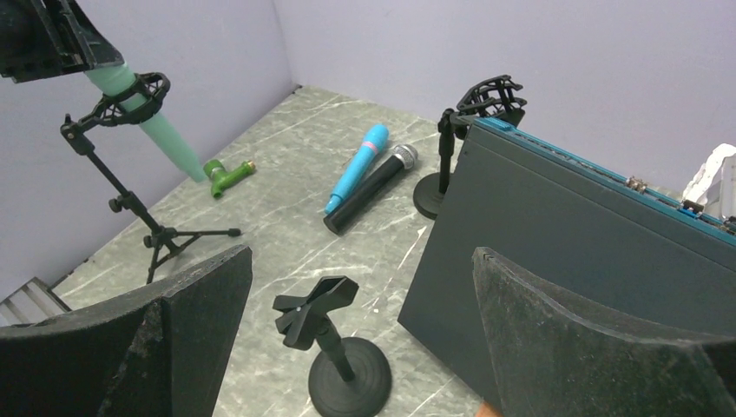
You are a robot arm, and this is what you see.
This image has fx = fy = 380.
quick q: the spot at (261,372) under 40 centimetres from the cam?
No.
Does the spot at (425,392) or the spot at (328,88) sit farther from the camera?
The spot at (328,88).
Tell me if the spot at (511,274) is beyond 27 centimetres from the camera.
No.
